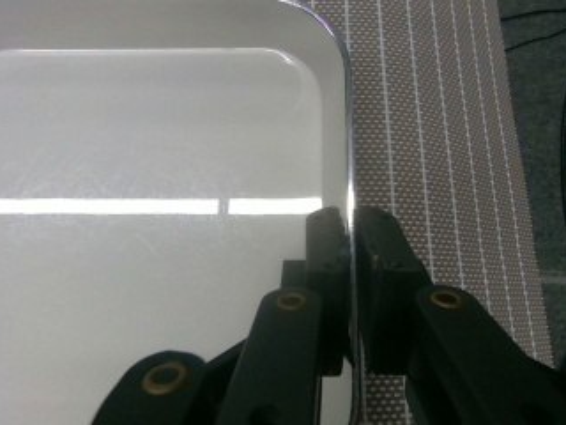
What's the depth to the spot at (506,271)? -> It's 14.0 centimetres away.
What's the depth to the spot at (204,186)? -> It's 13.3 centimetres away.
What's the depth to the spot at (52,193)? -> It's 13.3 centimetres away.
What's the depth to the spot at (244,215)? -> It's 13.0 centimetres away.
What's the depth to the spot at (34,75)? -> It's 15.1 centimetres away.
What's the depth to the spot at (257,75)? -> It's 14.9 centimetres away.
